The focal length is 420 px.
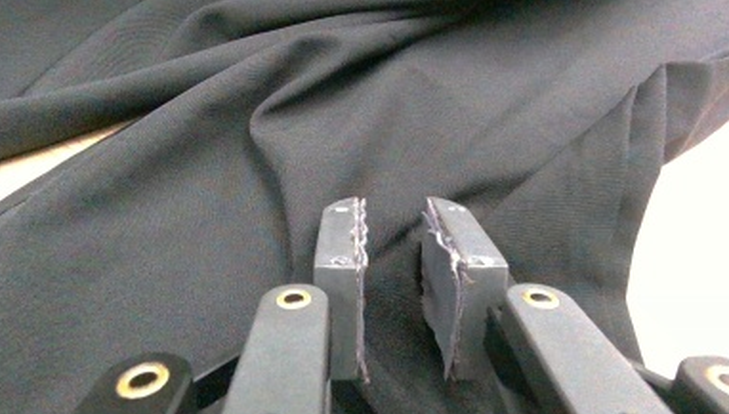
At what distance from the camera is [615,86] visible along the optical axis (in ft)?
0.533

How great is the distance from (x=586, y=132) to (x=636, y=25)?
0.250 ft

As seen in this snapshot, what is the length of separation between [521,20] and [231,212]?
5.84 inches

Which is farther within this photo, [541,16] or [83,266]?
[541,16]

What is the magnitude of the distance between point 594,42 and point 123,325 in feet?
0.662

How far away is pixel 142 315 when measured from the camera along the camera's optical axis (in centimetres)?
11.4

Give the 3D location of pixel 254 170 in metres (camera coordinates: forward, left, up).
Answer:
(0.149, 0.040, 0.013)

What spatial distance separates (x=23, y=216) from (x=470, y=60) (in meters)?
0.167

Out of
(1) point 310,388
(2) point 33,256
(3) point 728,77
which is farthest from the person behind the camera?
(3) point 728,77

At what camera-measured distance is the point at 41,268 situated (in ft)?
0.382

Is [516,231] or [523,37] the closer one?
[516,231]

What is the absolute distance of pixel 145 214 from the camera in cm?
13.4

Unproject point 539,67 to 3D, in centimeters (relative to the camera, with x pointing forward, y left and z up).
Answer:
(17.0, -7.1, 5.7)

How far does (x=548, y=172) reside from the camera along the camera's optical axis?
0.129m

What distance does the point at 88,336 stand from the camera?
0.110m

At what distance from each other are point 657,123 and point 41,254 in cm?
20.1

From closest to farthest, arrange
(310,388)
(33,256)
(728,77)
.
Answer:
(310,388)
(33,256)
(728,77)

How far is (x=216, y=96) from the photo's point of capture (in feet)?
0.492

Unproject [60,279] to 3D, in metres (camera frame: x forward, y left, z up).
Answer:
(0.117, 0.087, -0.021)

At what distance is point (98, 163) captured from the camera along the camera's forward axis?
0.435 feet

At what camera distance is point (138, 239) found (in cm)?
12.9

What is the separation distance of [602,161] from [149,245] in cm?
14.4
